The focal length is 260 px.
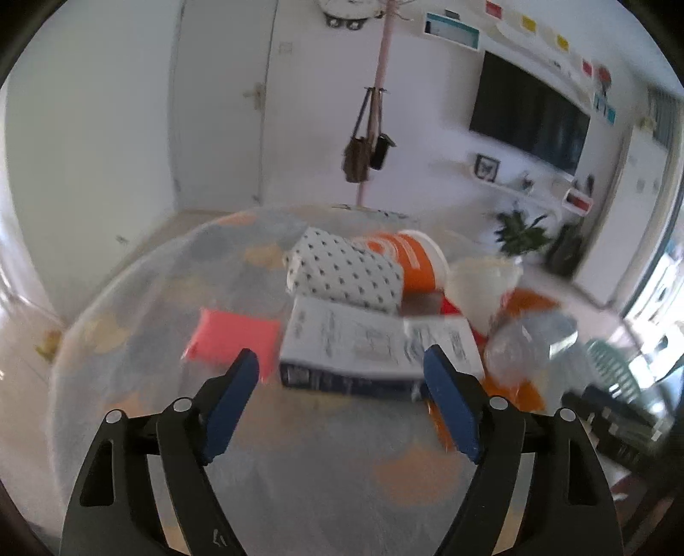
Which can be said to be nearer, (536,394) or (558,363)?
(536,394)

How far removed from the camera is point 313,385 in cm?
14.5

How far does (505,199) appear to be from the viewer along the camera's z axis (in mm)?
1598

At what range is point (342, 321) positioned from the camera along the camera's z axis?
0.16m

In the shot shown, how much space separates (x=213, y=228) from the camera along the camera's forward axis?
11.16 inches

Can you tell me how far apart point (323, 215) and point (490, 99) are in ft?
5.39

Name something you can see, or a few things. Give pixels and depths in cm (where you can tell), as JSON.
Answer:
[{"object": "carton", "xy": [368, 342], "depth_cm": 15.6}, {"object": "orange cup", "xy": [417, 261], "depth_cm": 24.6}, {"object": "pink packet", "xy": [233, 334]}]

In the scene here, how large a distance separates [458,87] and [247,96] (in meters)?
1.35

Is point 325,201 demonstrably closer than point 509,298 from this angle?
No

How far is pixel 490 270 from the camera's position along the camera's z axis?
183 mm

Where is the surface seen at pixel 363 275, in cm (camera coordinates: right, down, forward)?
(1.6, -0.6, 18.8)

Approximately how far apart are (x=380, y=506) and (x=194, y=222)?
2.13m

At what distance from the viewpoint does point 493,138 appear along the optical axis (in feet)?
4.32

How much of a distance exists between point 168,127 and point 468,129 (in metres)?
2.15

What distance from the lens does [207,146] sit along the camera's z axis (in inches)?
60.85

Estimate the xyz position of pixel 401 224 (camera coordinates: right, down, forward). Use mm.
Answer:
(86, -85, 364)

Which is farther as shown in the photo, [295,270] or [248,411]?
[295,270]

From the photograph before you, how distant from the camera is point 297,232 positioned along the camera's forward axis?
30.3cm
